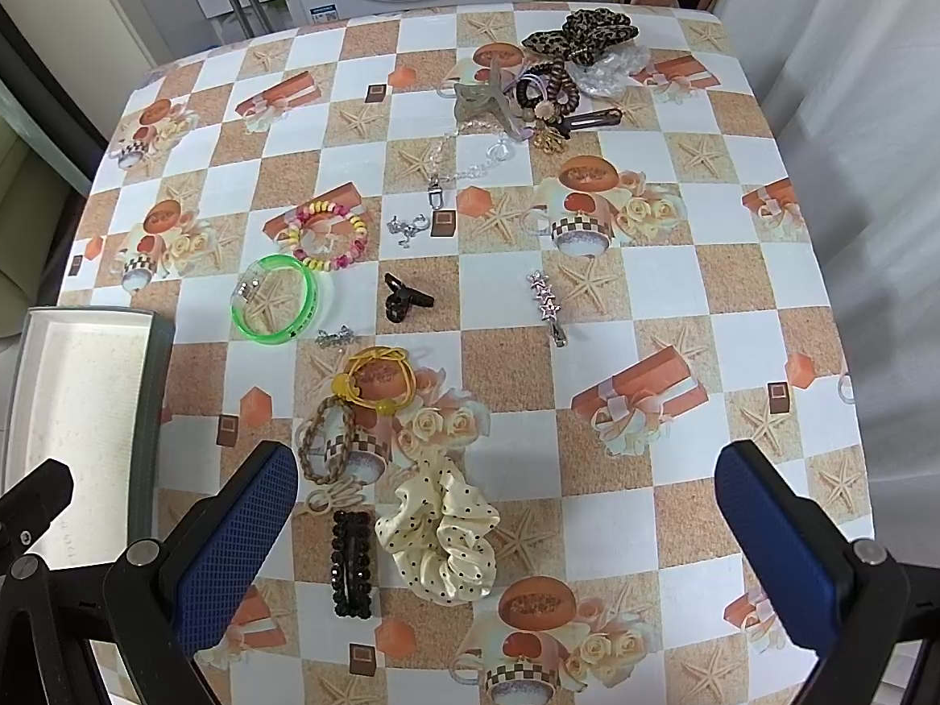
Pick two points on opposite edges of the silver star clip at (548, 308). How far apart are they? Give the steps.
Actual size ≈ 6.2 cm
Edges: (535, 272), (563, 346)
Size in the image = sqrt((563 - 535)^2 + (346 - 272)^2) = 79 px
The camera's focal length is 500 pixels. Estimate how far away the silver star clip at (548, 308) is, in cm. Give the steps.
Distance = focal length * actual size / size in the image = 500 * 6.2 / 79 = 39.2 cm
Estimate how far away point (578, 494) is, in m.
0.329
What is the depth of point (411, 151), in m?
0.439
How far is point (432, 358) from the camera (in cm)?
36.8
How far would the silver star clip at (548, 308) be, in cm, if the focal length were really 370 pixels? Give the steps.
Distance = focal length * actual size / size in the image = 370 * 6.2 / 79 = 29.0 cm
